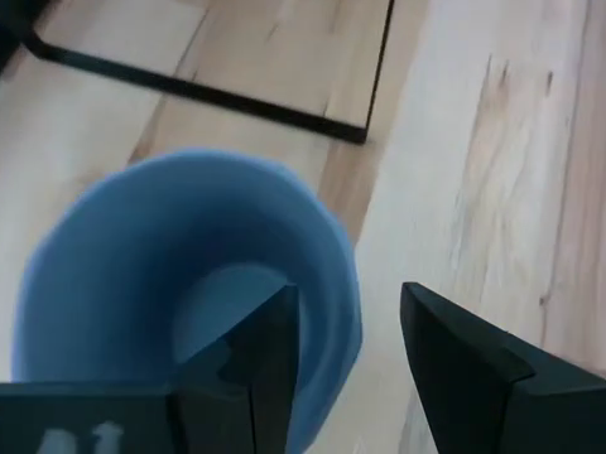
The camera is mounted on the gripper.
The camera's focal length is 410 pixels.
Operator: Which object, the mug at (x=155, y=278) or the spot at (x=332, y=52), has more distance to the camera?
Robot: The spot at (x=332, y=52)
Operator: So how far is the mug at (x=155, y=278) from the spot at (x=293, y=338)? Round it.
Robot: Roughly 3 in
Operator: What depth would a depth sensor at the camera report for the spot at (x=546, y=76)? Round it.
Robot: Roughly 9 in
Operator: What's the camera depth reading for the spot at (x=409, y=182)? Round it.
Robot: Roughly 9 in
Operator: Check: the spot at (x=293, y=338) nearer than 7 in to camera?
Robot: Yep
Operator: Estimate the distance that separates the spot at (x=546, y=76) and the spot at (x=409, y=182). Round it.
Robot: Roughly 4 in
